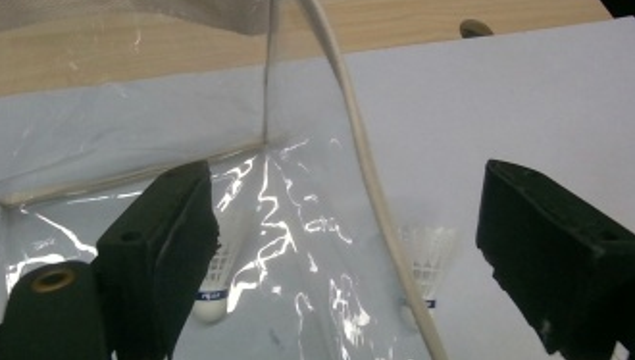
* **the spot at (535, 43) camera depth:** 51 cm
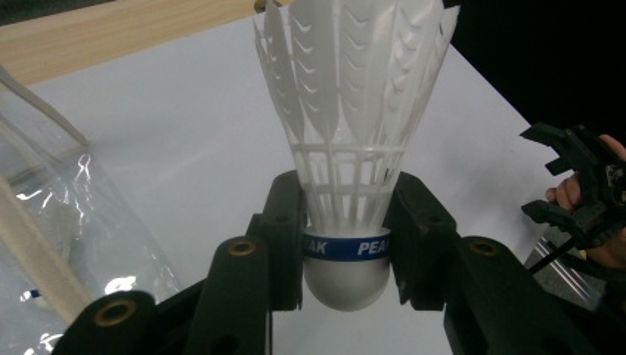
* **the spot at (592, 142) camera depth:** 35 cm
